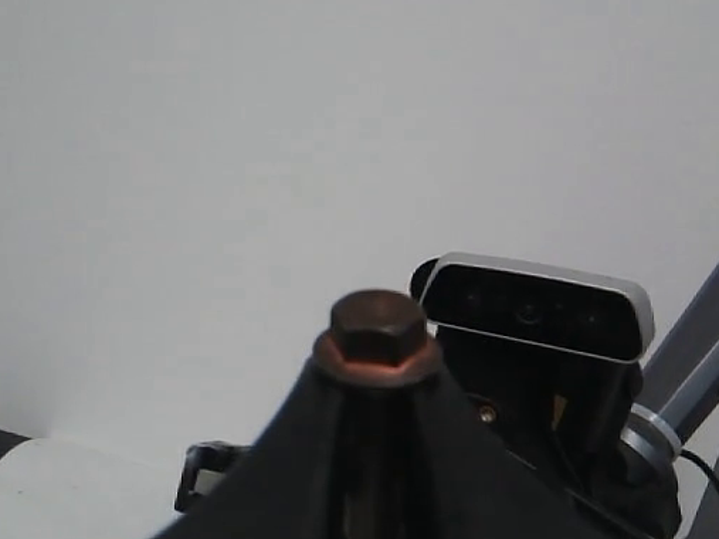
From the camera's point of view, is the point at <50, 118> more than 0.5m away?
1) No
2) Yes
2)

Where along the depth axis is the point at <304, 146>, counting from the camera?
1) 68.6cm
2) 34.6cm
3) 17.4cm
1)

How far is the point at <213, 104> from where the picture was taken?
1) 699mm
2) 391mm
1)

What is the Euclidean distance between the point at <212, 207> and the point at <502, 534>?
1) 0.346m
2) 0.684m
2)

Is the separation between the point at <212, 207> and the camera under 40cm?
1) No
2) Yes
1)

